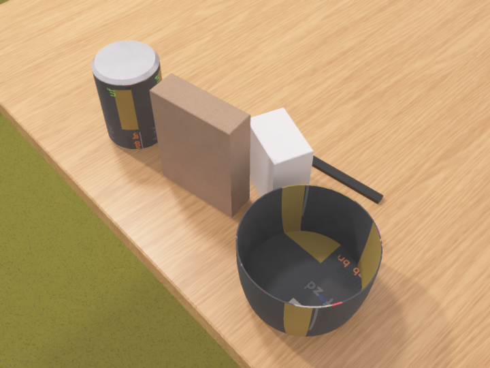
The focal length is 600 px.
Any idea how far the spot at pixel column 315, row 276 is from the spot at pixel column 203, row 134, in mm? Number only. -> 182
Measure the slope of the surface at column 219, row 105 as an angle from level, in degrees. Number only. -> 0
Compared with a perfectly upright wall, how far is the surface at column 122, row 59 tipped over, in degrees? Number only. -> 90
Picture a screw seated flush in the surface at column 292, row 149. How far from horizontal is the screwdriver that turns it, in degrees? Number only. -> 90
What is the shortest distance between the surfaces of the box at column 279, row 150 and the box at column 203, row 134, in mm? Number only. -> 12
